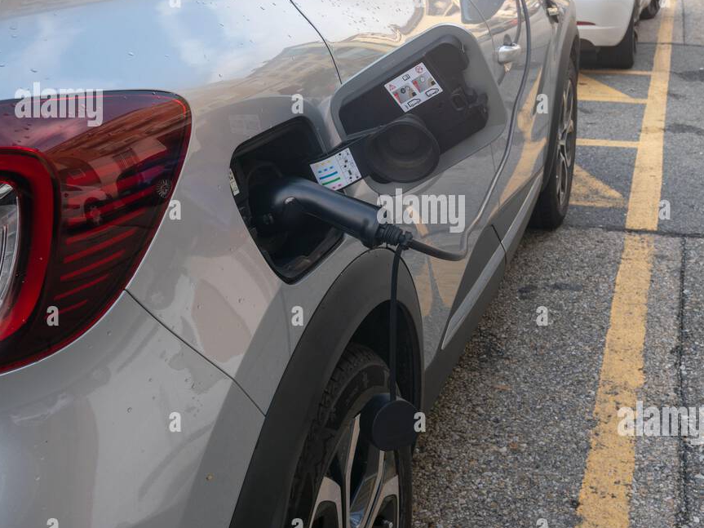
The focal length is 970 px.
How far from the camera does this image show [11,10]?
1.38 metres

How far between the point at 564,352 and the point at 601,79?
519 cm

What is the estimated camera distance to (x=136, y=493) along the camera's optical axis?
130cm

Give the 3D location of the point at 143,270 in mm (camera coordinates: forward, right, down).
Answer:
(1313, -275, 8)

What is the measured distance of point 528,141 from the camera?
138 inches

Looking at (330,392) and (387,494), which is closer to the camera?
(330,392)

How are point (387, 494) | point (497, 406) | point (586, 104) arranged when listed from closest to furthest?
1. point (387, 494)
2. point (497, 406)
3. point (586, 104)

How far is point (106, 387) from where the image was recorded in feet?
4.19

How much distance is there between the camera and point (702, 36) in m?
10.3

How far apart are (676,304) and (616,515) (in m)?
1.51

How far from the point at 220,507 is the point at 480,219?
150 cm

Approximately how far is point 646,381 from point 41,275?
8.47 ft

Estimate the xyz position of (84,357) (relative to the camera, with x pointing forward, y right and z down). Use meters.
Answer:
(1.27, -0.34, 0.12)

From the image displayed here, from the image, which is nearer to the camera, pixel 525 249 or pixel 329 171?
pixel 329 171

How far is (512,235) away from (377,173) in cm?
167

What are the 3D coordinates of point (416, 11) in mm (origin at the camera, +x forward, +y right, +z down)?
(2384, 159, -622)

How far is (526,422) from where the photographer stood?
3.16 metres

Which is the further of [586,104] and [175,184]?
[586,104]

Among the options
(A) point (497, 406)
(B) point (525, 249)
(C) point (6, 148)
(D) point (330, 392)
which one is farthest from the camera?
(B) point (525, 249)

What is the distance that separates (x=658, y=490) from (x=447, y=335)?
2.69 feet

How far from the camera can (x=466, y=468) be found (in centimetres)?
292

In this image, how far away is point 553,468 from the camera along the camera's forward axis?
2.91m

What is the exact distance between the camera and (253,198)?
5.26 feet
